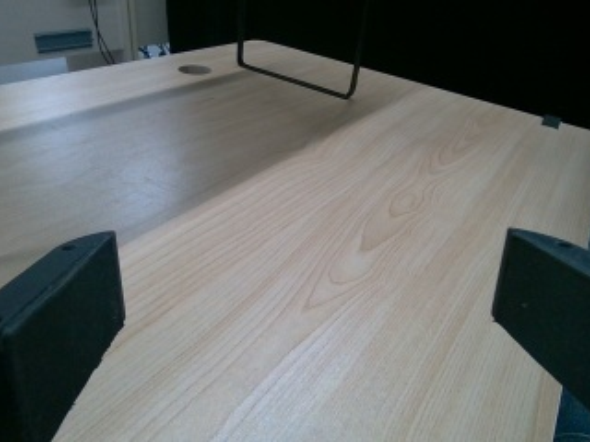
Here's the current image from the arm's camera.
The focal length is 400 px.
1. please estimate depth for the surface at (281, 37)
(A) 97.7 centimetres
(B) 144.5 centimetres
(B)
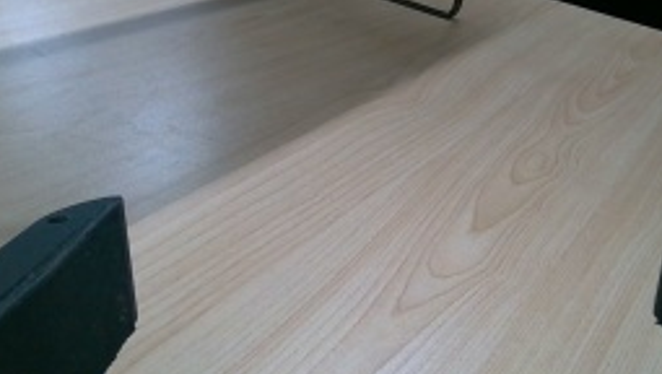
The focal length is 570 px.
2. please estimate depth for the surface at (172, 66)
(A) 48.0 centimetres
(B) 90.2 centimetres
(A)
